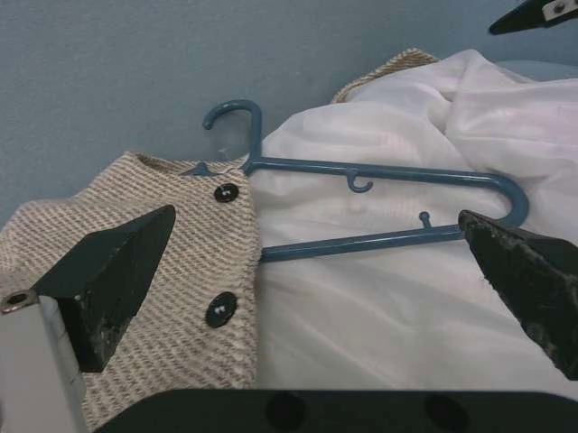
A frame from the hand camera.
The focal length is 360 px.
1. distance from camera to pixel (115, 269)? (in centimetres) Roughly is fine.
Looks like 9 cm.
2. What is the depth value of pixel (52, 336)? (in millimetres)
Roughly 69 mm.
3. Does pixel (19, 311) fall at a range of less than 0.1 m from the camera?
Yes
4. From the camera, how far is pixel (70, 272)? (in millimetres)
Roughly 81 mm from the viewpoint.
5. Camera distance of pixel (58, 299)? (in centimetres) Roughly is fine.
It's 7 cm away.
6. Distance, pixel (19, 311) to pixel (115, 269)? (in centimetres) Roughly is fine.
It's about 2 cm.
